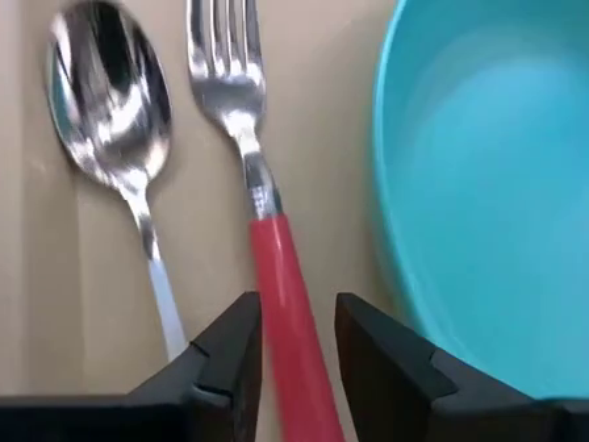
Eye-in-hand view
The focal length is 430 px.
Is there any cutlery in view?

Yes, there is some cutlery in view.

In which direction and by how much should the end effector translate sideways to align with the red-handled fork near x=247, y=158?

Left by 1.8 cm.

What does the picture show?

A black gripper is over a red-handled fork, with a metal spoon to its left and a turquoise bowl-like container to its right on a beige surface.

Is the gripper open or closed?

The gripper is open.

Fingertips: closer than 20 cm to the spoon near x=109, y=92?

Yes.

